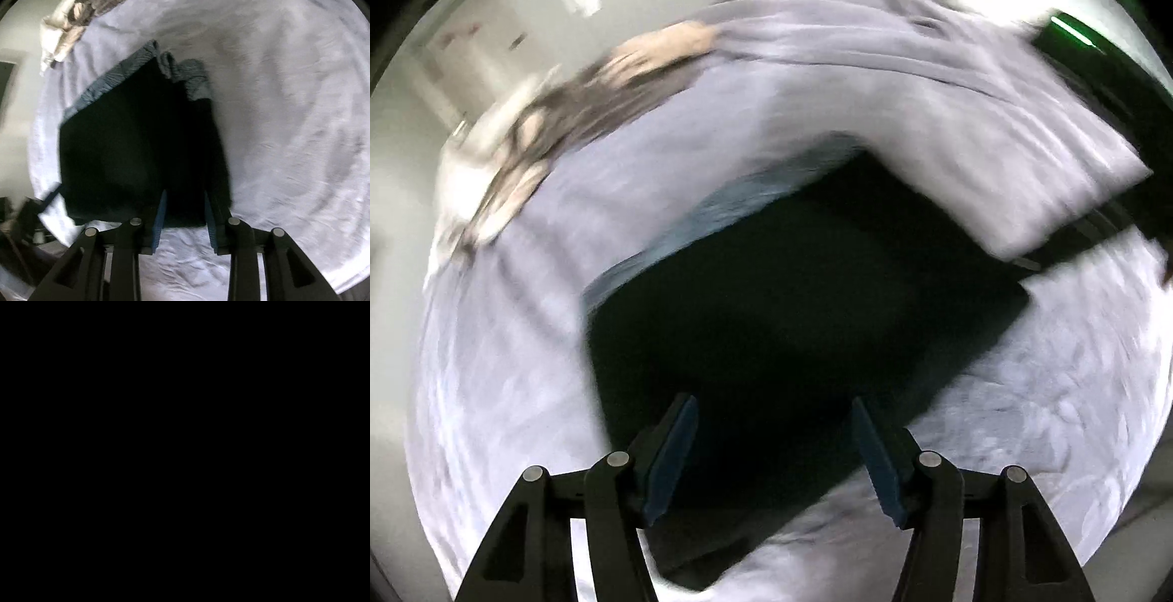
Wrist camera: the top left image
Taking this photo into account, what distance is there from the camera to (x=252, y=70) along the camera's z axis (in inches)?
5.90

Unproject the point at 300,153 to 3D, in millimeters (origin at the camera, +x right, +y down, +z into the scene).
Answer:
(122, 2, 126)

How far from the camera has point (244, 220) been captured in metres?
0.146

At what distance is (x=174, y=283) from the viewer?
0.155m

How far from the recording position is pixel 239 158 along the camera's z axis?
0.153m

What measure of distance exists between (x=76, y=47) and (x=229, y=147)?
61.0 cm

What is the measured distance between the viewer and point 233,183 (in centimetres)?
15.3

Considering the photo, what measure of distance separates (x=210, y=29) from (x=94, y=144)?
0.243 m

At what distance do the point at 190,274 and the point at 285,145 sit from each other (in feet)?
0.655

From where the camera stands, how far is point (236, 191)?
15.2 centimetres

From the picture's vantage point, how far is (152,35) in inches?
8.17

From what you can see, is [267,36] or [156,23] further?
[156,23]

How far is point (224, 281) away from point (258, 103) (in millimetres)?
222

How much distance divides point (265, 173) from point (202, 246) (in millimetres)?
115

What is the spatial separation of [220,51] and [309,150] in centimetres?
16.1

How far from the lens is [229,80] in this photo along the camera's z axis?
161 millimetres

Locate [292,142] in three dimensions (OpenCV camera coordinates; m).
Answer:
(0.114, -0.009, 0.131)

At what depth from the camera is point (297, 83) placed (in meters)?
0.128

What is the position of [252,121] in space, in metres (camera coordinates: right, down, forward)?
(0.072, -0.032, 0.150)

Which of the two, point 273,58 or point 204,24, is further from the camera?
point 204,24
